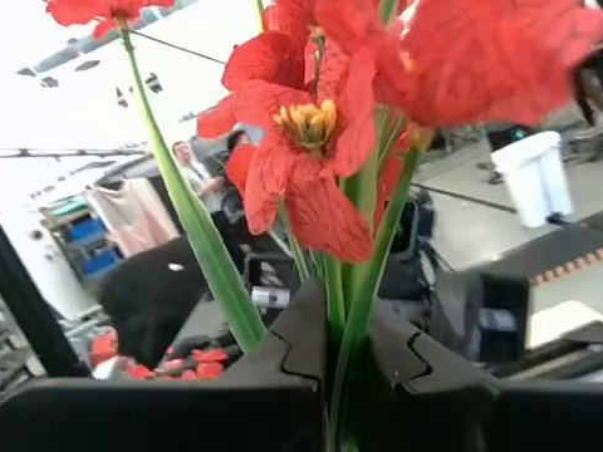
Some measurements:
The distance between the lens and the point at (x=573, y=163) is 439 cm.
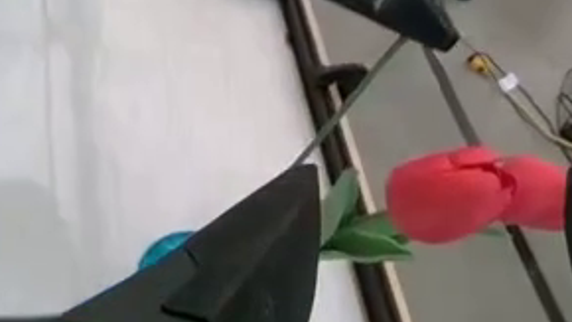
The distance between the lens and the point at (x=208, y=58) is 66 cm.
